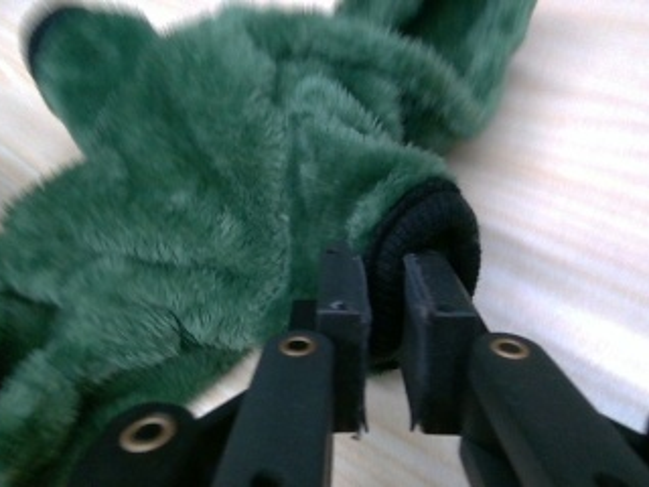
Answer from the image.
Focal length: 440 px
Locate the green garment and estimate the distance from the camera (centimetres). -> (199, 222), 11.8 cm
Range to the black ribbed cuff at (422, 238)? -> about 9.3 cm
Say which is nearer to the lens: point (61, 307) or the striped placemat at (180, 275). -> This photo doesn't show any striped placemat.
